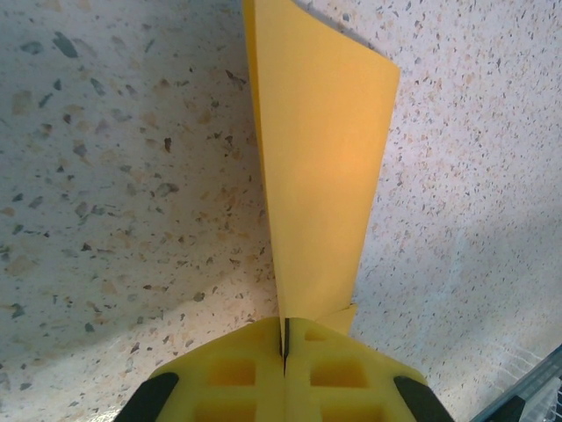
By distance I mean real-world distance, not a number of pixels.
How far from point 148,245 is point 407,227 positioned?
0.121 meters

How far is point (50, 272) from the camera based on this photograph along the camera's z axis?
0.267ft

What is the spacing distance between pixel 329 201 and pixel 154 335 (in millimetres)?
73

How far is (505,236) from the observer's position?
0.797 ft

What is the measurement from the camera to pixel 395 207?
0.155 meters

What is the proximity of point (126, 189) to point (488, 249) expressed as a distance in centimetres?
23.4

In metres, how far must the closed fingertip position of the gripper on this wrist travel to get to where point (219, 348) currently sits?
0.026

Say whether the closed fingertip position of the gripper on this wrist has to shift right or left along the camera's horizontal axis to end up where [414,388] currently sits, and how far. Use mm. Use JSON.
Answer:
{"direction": "right", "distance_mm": 22}

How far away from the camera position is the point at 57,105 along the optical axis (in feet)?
0.240

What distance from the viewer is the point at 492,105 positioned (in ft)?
0.591

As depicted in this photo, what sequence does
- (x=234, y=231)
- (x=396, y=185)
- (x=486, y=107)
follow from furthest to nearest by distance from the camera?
(x=486, y=107) > (x=396, y=185) > (x=234, y=231)

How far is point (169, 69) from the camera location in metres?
0.084

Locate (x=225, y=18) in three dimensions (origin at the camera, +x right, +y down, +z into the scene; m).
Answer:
(-0.015, -0.050, 0.088)

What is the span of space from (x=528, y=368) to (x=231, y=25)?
1.623ft

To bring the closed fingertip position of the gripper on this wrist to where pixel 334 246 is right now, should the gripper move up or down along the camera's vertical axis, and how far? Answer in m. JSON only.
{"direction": "up", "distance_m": 0.020}

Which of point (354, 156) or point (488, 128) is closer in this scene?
point (354, 156)

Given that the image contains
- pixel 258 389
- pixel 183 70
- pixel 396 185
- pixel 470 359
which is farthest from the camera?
pixel 470 359

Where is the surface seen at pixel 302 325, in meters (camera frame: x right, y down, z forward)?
(0.005, 0.028, 0.083)

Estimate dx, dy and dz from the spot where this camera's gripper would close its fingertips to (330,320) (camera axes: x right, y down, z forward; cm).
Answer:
(2.0, 1.3, 5.3)

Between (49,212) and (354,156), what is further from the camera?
(354,156)

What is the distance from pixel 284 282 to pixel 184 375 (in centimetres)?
6.2

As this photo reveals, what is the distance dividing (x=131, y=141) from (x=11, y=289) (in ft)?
0.143

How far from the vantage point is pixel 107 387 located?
0.322 ft

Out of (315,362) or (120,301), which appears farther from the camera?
(120,301)

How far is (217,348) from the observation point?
7.2 centimetres

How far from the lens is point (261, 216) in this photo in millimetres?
113

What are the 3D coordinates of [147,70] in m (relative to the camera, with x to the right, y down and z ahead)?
(-0.032, -0.033, 0.081)
